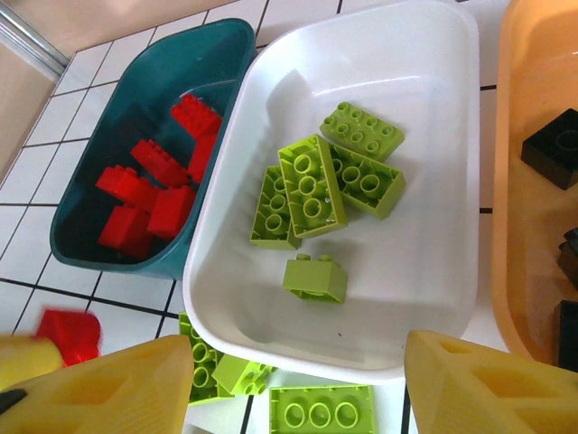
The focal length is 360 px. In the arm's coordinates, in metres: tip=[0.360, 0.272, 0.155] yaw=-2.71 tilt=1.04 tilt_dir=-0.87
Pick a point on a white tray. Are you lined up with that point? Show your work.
White tray: pixel (424, 235)
Spot straight below the gripper: (370, 380)
Error right in the image ≈ 0.032 m
Error up in the image ≈ 0.091 m
Image right, in the arm's axes = (cos(yaw), sin(yaw)) = (cos(-2.71), sin(-2.71)) = (-0.908, -0.418)
Image up, in the arm's axes = (-sin(yaw), cos(yaw)) = (0.418, -0.908)
Move = error right × image right + error up × image up = 0.032 × (-0.908, -0.418) + 0.091 × (0.418, -0.908) = (0.009, -0.096) m
New position = tip + move = (0.360, 0.272) + (0.009, -0.096) = (0.369, 0.176) m
Distance to move = √(0.009² + (-0.096)²) = 0.096 m
Lined up (within 0.02 m)? 0.096 ≥ 0.02, so no
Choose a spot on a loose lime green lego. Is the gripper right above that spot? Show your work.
Loose lime green lego: pixel (321, 415)
Spot straight below the gripper: (370, 380)
Error right in the image ≈ -0.045 m
Error up in the image ≈ -0.011 m
Image right, in the arm's axes = (cos(yaw), sin(yaw)) = (cos(-2.71), sin(-2.71)) = (-0.908, -0.418)
Image up, in the arm's axes = (-sin(yaw), cos(yaw)) = (0.418, -0.908)
Move = error right × image right + error up × image up = -0.045 × (-0.908, -0.418) + (-0.011) × (0.418, -0.908) = (0.036, 0.029) m
New position = tip + move = (0.360, 0.272) + (0.036, 0.029) = (0.396, 0.301) m
Distance to move = √(0.036² + 0.029²) = 0.046 m
Lined up (within 0.02 m)? 0.046 ≥ 0.02, so no
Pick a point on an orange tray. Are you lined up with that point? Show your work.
Orange tray: pixel (524, 235)
Spot straight below the gripper: (370, 380)
Error right in the image ≈ 0.086 m
Error up in the image ≈ 0.078 m
Image right, in the arm's axes = (cos(yaw), sin(yaw)) = (cos(-2.71), sin(-2.71)) = (-0.908, -0.418)
Image up, in the arm's axes = (-sin(yaw), cos(yaw)) = (0.418, -0.908)
Move = error right × image right + error up × image up = 0.086 × (-0.908, -0.418) + 0.078 × (0.418, -0.908) = (-0.045, -0.107) m
New position = tip + move = (0.360, 0.272) + (-0.045, -0.107) = (0.315, 0.165) m
Distance to move = √((-0.045)² + (-0.107)²) = 0.116 m
Lined up (within 0.02 m)? 0.116 ≥ 0.02, so no
